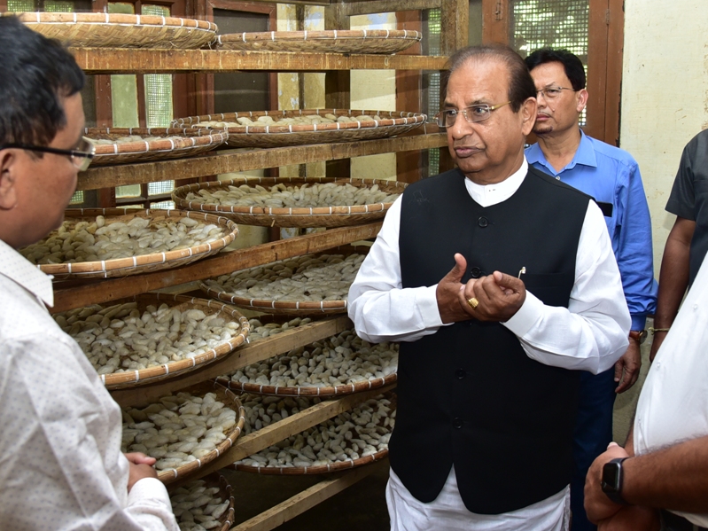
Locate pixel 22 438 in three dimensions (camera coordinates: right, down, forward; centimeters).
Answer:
(-40, 21, 89)

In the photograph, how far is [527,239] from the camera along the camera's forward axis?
1845 millimetres

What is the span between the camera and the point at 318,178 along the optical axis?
345 centimetres

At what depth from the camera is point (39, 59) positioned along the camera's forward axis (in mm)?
930

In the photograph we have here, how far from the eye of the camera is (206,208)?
2.59 m

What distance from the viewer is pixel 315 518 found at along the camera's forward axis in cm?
321

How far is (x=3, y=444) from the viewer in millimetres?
889

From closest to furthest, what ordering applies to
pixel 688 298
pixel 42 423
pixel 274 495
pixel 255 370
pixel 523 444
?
pixel 42 423, pixel 688 298, pixel 523 444, pixel 255 370, pixel 274 495

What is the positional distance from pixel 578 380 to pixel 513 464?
0.28 m

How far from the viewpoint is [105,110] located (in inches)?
150

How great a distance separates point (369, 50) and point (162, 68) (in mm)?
857

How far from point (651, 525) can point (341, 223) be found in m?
1.46

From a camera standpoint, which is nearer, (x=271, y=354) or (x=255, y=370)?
(x=271, y=354)

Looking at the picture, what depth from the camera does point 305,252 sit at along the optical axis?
248cm

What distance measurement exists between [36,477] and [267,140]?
1567 mm

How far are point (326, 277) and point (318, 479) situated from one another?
2.72ft

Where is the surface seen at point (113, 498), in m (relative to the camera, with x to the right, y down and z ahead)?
(-0.31, 0.30, 0.97)

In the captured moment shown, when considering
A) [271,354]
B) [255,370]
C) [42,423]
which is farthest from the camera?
[255,370]

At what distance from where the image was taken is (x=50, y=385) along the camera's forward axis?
901 millimetres

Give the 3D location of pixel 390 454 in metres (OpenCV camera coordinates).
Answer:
(0.10, 0.52, 2.08)

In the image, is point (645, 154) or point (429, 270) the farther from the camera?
point (645, 154)

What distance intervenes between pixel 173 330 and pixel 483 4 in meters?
2.54
